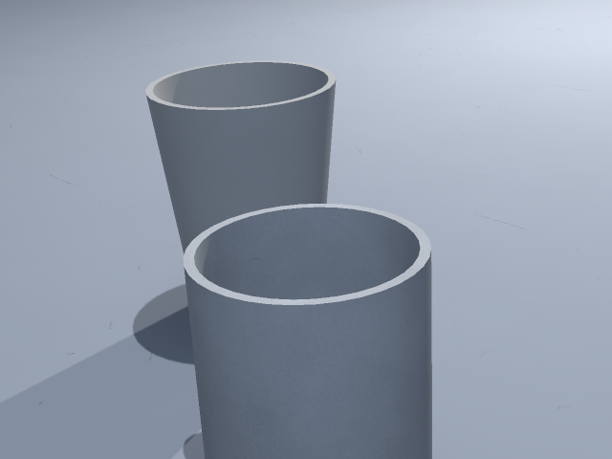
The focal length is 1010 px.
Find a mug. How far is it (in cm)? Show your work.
Position in the image: (317, 348)
Edges: (191, 331), (431, 331)
Size in the image = 431 - 191 = 240 px
True size ≈ 6.5 cm
Depth = focal length * true size / size in the image = 1010 * 6.5 / 240 = 27.4 cm
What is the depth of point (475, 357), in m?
0.40
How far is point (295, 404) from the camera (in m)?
0.26
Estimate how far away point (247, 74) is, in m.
0.45
